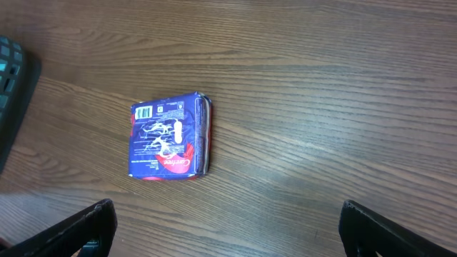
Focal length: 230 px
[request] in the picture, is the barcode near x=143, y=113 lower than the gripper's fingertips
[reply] no
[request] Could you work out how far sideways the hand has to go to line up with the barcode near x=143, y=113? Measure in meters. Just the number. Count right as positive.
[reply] -0.130
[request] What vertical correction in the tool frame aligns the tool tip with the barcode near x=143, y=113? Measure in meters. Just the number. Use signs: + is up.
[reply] -0.059
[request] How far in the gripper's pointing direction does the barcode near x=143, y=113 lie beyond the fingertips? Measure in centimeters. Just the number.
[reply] 26.3
